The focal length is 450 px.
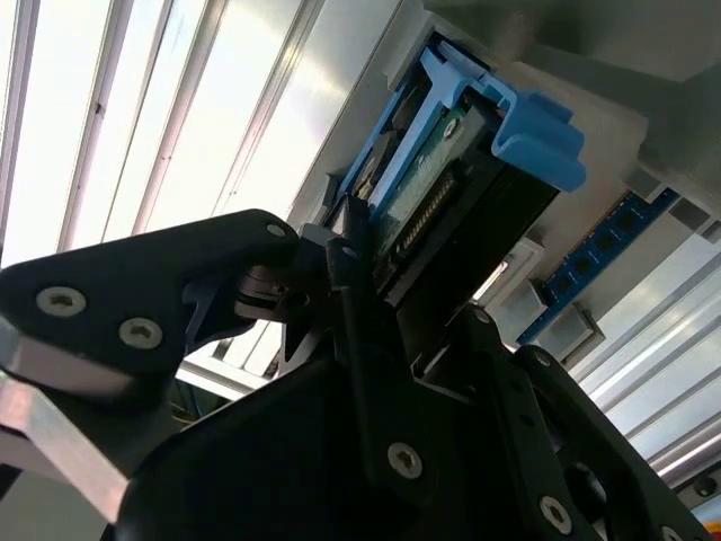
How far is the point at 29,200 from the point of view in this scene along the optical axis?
270 mm

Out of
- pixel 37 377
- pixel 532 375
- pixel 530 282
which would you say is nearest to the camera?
pixel 37 377

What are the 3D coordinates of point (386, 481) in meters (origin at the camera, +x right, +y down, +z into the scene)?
(0.004, 0.029, 0.060)

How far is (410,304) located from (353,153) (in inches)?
5.71

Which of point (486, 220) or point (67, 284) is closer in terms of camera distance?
point (67, 284)

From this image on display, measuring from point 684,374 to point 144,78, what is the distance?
40.4cm

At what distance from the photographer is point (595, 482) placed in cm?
9.3

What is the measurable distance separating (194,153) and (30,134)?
0.303 ft

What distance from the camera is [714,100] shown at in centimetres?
9.7

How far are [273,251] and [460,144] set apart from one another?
5.0cm

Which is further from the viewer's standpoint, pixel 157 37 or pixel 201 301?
pixel 157 37

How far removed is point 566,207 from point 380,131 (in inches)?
4.83

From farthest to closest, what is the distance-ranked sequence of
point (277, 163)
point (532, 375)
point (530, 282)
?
point (530, 282) → point (277, 163) → point (532, 375)

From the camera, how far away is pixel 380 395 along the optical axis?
74 mm

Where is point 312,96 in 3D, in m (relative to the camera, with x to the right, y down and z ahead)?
(-0.024, -0.089, 0.232)

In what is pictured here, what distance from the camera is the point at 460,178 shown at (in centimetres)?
10.0

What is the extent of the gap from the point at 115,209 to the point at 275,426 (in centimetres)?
25.1

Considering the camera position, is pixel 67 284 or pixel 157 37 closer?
pixel 67 284

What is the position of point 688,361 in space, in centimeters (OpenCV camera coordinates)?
(23.7, 6.7, 31.7)

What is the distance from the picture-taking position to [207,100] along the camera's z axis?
0.23 meters

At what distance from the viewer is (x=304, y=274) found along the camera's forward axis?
0.11m

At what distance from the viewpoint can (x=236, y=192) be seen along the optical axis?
0.26m

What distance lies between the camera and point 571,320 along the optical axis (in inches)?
11.13
